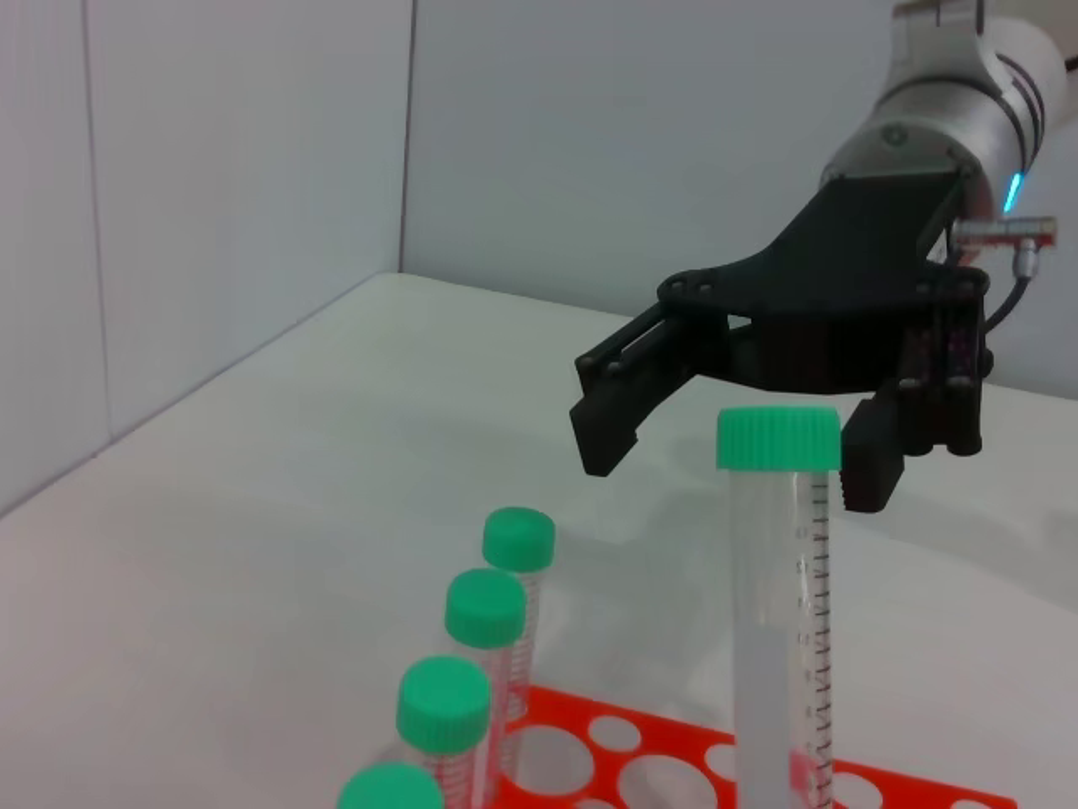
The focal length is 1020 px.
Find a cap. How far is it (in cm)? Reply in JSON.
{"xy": [443, 700], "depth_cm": 22.7}
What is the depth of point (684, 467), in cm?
60.1
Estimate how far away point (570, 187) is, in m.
0.814
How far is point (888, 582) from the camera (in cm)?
51.4
